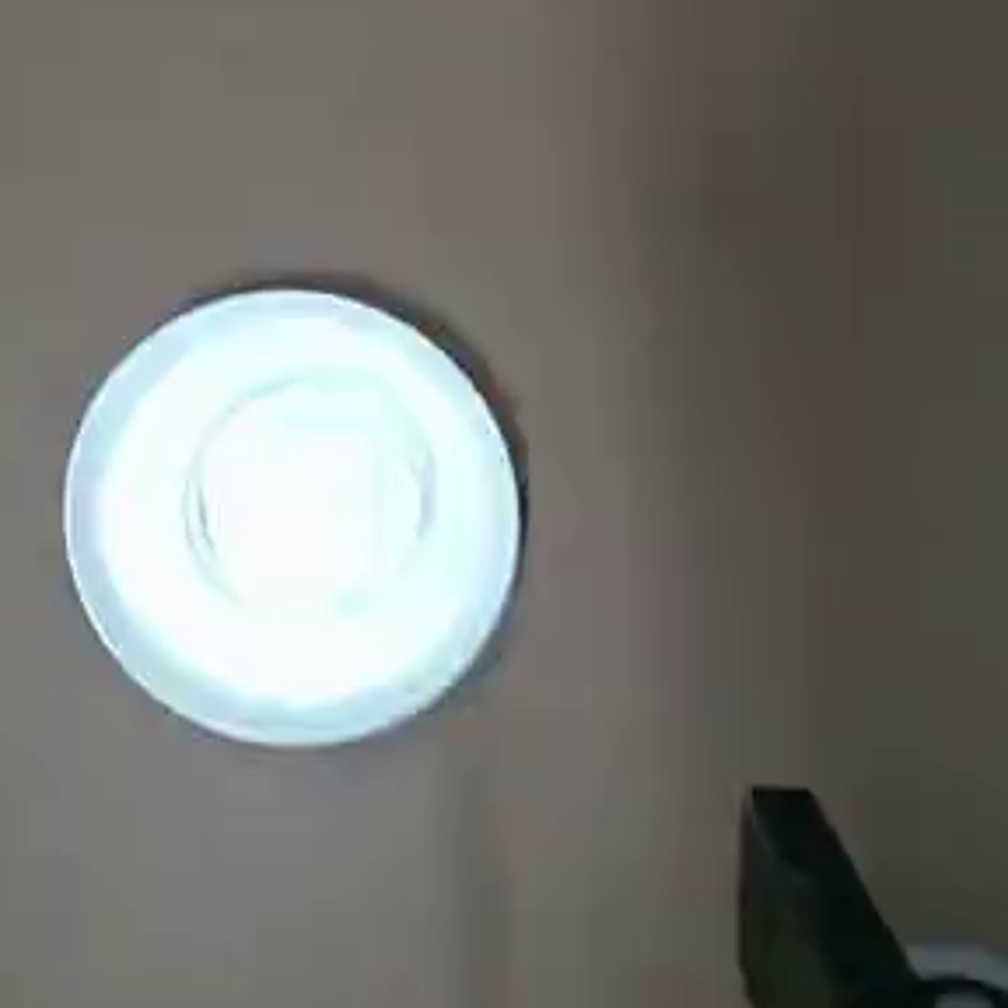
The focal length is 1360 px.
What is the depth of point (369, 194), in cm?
56.1
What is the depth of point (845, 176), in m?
0.550
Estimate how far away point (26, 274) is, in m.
0.571
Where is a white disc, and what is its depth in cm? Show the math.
Pixel: (288, 470)
Edge pixels: (68, 518), (519, 518)
Span in the image = 519 - 68 = 451 px
Actual span ~ 18.8 cm
Depth = focal length * actual span / span in the image = 1360 * 18.8 / 451 = 56.7 cm
